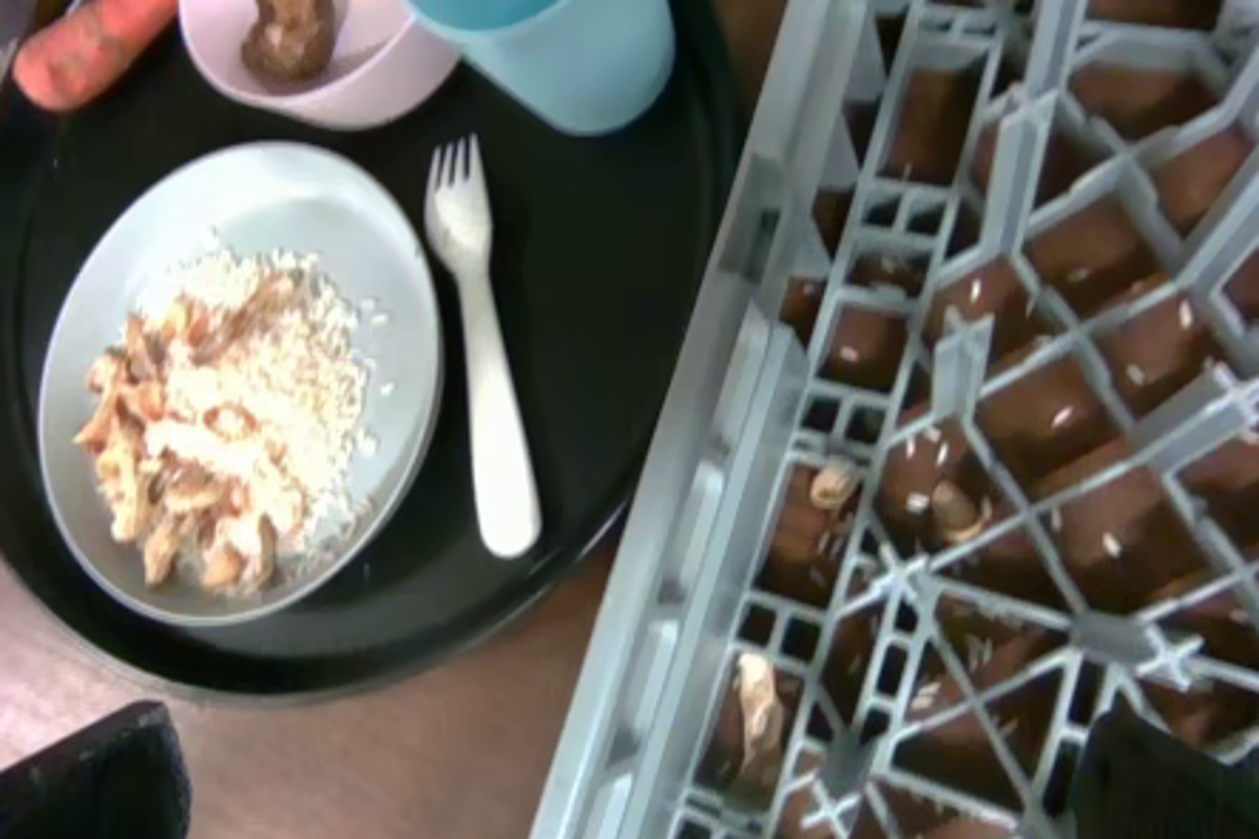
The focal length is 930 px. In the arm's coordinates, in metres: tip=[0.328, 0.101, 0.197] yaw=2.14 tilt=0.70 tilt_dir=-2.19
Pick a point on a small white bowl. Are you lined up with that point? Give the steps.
Small white bowl: pixel (393, 61)
Where the gripper would land, going straight down: (812, 670)
Offset right in the picture ≈ -0.133 m
Offset up in the picture ≈ 0.206 m
Picture right, in the arm's axes = (cos(yaw), sin(yaw)) = (cos(2.14), sin(2.14)) = (-0.539, 0.842)
Picture up, in the arm's axes = (-sin(yaw), cos(yaw)) = (-0.842, -0.539)
Move = offset right × picture right + offset up × picture up = -0.133 × (-0.539, 0.842) + 0.206 × (-0.842, -0.539) = (-0.102, -0.223) m
New position = tip + move = (0.328, 0.101) + (-0.102, -0.223) = (0.226, -0.122) m
Length of the move = √((-0.102)² + (-0.223)²) = 0.245 m
Lined up (within 0.02 m)? 0.245 ≥ 0.02, so no
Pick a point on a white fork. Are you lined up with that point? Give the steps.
White fork: pixel (458, 217)
Where the gripper would land, going straight down: (812, 670)
Offset right in the picture ≈ -0.122 m
Offset up in the picture ≈ 0.159 m
Picture right, in the arm's axes = (cos(yaw), sin(yaw)) = (cos(2.14), sin(2.14)) = (-0.539, 0.842)
Picture up, in the arm's axes = (-sin(yaw), cos(yaw)) = (-0.842, -0.539)
Move = offset right × picture right + offset up × picture up = -0.122 × (-0.539, 0.842) + 0.159 × (-0.842, -0.539) = (-0.068, -0.188) m
New position = tip + move = (0.328, 0.101) + (-0.068, -0.188) = (0.260, -0.087) m
Length of the move = √((-0.068)² + (-0.188)²) = 0.200 m
Lined up (within 0.02 m)? 0.200 ≥ 0.02, so no
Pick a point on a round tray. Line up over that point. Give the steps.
Round tray: pixel (609, 203)
Where the gripper would land, going straight down: (812, 670)
Offset right in the picture ≈ -0.067 m
Offset up in the picture ≈ 0.161 m
Picture right, in the arm's axes = (cos(yaw), sin(yaw)) = (cos(2.14), sin(2.14)) = (-0.539, 0.842)
Picture up, in the arm's axes = (-sin(yaw), cos(yaw)) = (-0.842, -0.539)
Move = offset right × picture right + offset up × picture up = -0.067 × (-0.539, 0.842) + 0.161 × (-0.842, -0.539) = (-0.099, -0.143) m
New position = tip + move = (0.328, 0.101) + (-0.099, -0.143) = (0.229, -0.042) m
Length of the move = √((-0.099)² + (-0.143)²) = 0.174 m
Lined up to begin with (within 0.02 m)? 0.174 ≥ 0.02, so no
